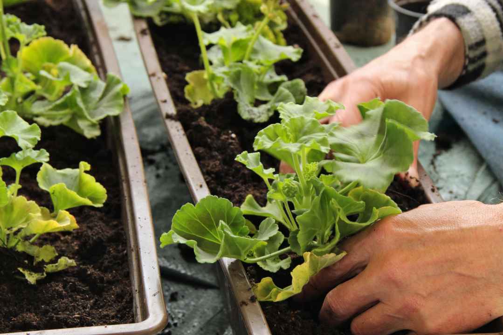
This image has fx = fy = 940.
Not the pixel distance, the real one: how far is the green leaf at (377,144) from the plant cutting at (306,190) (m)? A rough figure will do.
0.06 metres
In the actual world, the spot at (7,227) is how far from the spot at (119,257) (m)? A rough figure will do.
0.09 metres
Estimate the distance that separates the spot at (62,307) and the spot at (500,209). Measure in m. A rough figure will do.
0.32 metres
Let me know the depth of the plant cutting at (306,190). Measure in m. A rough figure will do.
0.65 metres
